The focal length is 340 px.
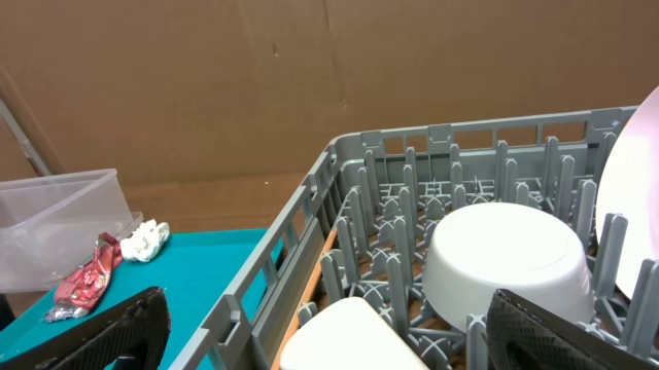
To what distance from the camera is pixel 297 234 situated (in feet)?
1.131

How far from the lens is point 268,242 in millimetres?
283

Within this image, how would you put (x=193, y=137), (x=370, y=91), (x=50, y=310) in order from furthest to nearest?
1. (x=193, y=137)
2. (x=370, y=91)
3. (x=50, y=310)

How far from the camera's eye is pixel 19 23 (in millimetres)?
680

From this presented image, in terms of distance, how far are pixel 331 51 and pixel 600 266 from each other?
0.464 meters

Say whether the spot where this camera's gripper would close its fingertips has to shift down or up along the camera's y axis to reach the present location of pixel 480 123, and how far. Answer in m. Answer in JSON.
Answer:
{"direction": "up", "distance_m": 0.114}

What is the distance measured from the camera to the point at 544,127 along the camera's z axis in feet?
1.382

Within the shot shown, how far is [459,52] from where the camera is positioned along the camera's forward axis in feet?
1.691

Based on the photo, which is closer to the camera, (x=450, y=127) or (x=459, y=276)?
(x=459, y=276)

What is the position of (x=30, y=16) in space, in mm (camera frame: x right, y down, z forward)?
(-595, -336, 667)

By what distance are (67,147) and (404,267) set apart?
0.879 meters

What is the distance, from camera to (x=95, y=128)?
0.759 m

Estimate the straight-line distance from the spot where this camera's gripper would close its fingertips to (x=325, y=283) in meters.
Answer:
0.179

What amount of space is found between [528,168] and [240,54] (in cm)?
49.4

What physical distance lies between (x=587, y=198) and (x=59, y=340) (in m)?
0.347

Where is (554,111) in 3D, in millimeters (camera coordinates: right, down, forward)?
(360, -114, 523)

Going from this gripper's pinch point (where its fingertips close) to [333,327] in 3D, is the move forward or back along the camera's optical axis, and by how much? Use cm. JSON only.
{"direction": "forward", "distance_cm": 8.7}

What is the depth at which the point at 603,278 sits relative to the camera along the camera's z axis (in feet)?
0.826

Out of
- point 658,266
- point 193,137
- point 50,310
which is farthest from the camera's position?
point 193,137

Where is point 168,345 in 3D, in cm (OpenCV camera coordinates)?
(-15.7, 16.1, 32.8)

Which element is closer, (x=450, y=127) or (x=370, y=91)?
(x=450, y=127)

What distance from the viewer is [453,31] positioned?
505mm

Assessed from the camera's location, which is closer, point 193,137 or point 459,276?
point 459,276

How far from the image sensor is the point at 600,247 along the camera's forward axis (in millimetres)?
253

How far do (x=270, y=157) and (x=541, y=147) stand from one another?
46.5 centimetres

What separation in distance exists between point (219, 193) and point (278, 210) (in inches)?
6.75

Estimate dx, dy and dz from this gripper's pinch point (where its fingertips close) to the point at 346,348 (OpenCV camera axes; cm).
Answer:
(1.0, 4.7, 7.0)
